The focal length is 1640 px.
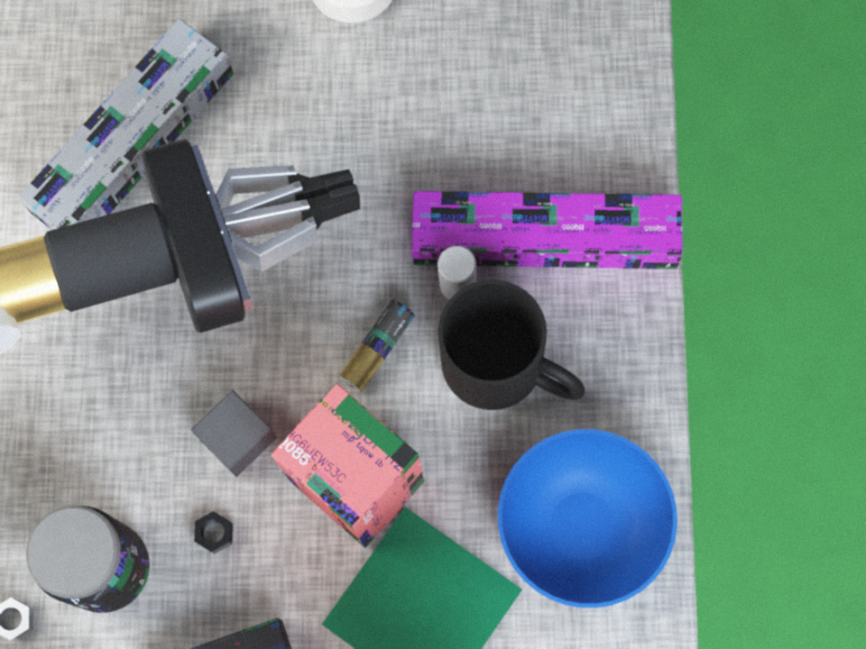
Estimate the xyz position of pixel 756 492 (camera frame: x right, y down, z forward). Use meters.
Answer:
(0.413, 0.215, 2.100)

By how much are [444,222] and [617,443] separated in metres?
0.206

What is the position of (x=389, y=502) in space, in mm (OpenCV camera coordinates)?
(-30, 122, 1125)

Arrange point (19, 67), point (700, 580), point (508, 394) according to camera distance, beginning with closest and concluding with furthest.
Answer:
point (508, 394) → point (19, 67) → point (700, 580)

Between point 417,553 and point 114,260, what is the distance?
0.993ft

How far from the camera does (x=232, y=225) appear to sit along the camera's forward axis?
1118 millimetres

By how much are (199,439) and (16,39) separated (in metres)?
0.367

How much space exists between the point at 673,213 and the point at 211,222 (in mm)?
341

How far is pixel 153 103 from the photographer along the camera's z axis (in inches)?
48.55

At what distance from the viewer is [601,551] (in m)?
1.176

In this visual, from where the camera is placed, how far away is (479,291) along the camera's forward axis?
3.798 ft

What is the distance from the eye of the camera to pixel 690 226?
2.191 meters

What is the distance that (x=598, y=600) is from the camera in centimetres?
113.7

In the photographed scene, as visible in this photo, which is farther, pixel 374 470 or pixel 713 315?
pixel 713 315

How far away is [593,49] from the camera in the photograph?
127.7 centimetres

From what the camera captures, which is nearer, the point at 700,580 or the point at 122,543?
the point at 122,543

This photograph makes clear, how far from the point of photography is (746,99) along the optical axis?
223.3 cm

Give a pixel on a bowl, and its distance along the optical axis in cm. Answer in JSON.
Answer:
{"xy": [587, 518], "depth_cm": 118.2}

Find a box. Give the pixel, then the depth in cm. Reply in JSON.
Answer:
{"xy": [129, 129], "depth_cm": 122.8}
